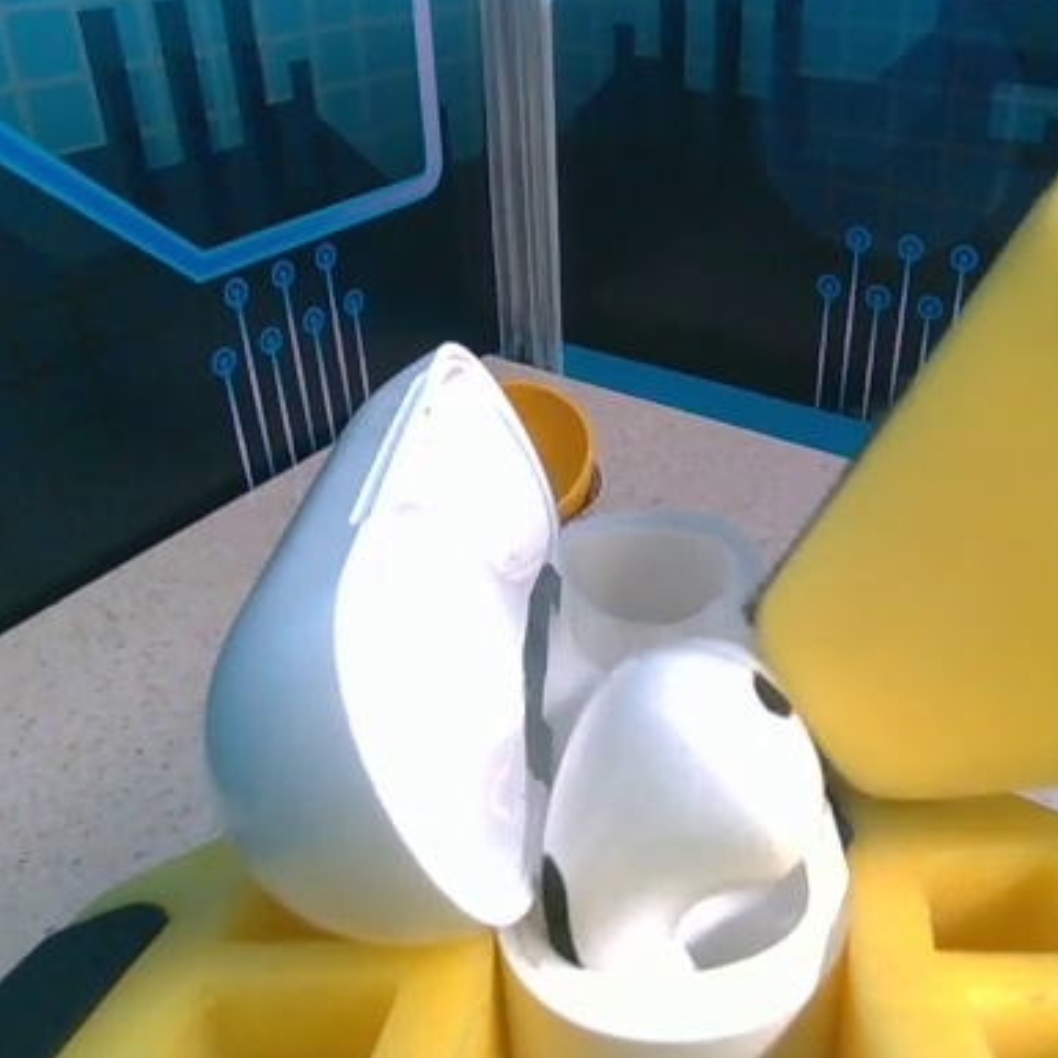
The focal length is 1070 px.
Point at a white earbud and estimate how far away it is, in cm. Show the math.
Position in the image: (691, 792)
Edge pixels: (548, 921), (783, 693)
Span in the image = √((783 - 548)² + (921 - 693)²) = 327 px
True span ≈ 1.9 cm
Depth = focal length × true span / span in the image = 1070 × 1.9 / 327 = 6.2 cm
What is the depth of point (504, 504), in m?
0.09
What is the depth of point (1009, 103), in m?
0.65
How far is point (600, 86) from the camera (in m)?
0.79
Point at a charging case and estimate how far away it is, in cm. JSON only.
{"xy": [377, 682], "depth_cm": 5.3}
